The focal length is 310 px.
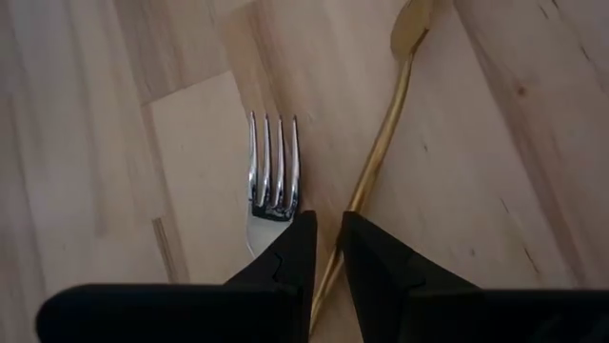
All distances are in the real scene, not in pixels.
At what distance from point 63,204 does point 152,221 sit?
4.7 cm

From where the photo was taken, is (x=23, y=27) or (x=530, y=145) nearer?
(x=530, y=145)

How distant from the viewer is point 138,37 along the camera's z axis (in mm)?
142

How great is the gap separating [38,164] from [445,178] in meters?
0.183

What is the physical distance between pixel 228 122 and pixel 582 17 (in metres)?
0.139

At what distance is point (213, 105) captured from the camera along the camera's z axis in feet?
0.435

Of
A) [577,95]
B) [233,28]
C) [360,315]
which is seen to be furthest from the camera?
[233,28]

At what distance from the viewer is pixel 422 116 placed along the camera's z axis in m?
0.118

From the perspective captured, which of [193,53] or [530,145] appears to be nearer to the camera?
[530,145]

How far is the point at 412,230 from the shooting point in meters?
0.115

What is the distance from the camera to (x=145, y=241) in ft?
0.435

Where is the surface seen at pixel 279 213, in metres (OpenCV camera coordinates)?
(-0.011, 0.016, 0.123)

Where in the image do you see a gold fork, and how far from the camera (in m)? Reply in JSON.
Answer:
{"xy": [382, 143], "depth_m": 0.119}

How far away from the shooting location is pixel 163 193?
13.3 cm

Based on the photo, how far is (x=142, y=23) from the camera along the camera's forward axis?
0.466 ft

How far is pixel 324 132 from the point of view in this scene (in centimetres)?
12.4

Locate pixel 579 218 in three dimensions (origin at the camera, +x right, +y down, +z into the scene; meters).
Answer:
(0.095, 0.015, 0.106)

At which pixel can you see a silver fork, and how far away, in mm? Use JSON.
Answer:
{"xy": [272, 211], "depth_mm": 124}

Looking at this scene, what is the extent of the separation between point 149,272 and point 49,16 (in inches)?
5.34
